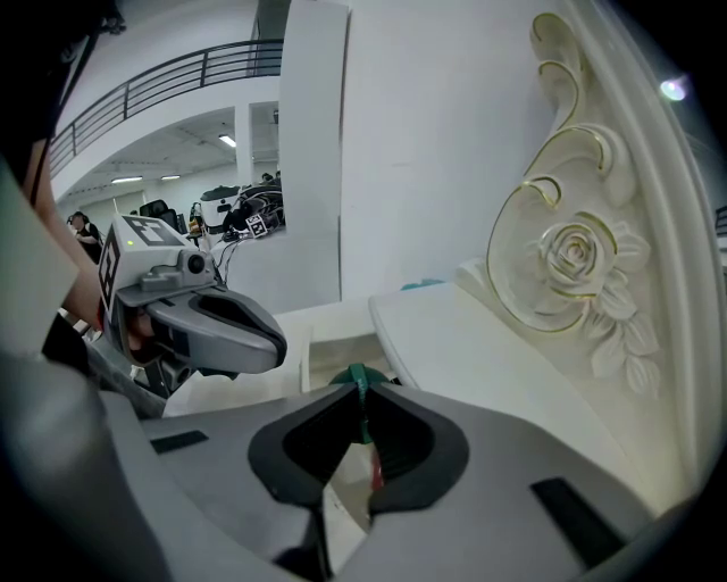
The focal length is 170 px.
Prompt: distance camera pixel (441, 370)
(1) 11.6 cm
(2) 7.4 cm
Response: 1

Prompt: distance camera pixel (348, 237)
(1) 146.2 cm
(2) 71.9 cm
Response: 2

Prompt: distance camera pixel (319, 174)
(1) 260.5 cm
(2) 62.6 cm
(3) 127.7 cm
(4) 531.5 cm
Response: 2

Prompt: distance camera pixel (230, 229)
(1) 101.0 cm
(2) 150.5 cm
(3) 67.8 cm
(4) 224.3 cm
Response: 3

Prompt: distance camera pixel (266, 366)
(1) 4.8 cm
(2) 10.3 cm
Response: 2

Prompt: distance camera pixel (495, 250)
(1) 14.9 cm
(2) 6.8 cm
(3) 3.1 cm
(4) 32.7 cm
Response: 1

